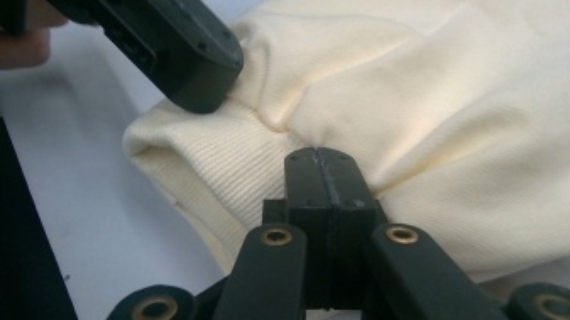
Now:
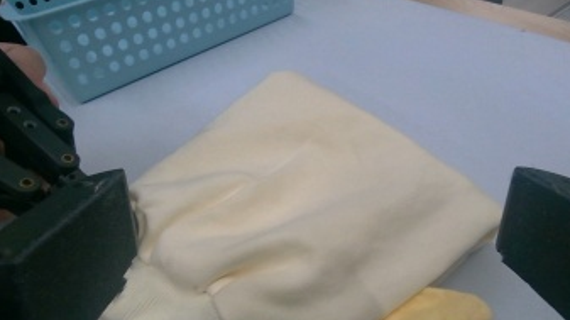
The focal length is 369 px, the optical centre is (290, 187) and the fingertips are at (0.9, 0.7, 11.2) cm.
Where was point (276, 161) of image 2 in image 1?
[433, 19]
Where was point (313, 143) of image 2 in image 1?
[475, 6]
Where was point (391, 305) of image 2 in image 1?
out of view
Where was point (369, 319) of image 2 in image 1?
out of view
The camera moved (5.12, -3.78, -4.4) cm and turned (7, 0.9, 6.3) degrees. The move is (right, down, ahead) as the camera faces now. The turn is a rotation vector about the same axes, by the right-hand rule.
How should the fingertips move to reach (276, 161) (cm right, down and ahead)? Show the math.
In image 1: (433, 19)
Lens distortion: small
Corrected for the turn = (433, 19) rotated by (-7, -0.9, -6.3) degrees = (404, 58)
Shift in x = 404 - 276 = 128 px
Pixels from centre = 404 - 290 = 114 px
Depth = (focal length · move right - pixels from centre · move ahead) / shift = (369 · 5.12 - 114 · (-4.4)) / 128 = (1889.28 - (-501.6)) / 128 = 2390.88 / 128 = 18.7 cm
Right of the camera = (x - centre x) · depth / focal length = (276 - 290) · 18.7 / 369 = -0.7 cm
Down from the camera = (y - centre y) · depth / focal length = (161 - 187) · 18.7 / 369 = -1.3 cm
From the fingertips = (right, down, depth) - fingertips = (-0.7, -1.3, 18.7) - (0.9, 0.7, 11.2) = (-1.6, -2.0, 7.5) cm
Is that point where the fingertips would close? no
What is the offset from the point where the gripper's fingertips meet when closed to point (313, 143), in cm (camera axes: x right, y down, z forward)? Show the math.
In image 1: (475, 6)
Lens distortion: small
Corrected for the turn = (475, 6) rotated by (-7, -0.9, -6.3) degrees = (441, 43)
Shift in x = 441 - 313 = 128 px
Pixels from centre = 441 - 290 = 151 px
Depth = (focal length · move right - pixels from centre · move ahead) / shift = (369 · 5.12 - 151 · (-4.4)) / 128 = (1889.28 - (-664.4)) / 128 = 2553.68 / 128 = 20.0 cm
Right of the camera = (x - centre x) · depth / focal length = (313 - 290) · 20.0 / 369 = 1.2 cm
Down from the camera = (y - centre y) · depth / focal length = (143 - 187) · 20.0 / 369 = -2.4 cm
From the fingertips = (right, down, depth) - fingertips = (1.2, -2.4, 20.0) - (0.9, 0.7, 11.2) = (0.3, -3.1, 8.8) cm
Is that point where the fingertips would close? no
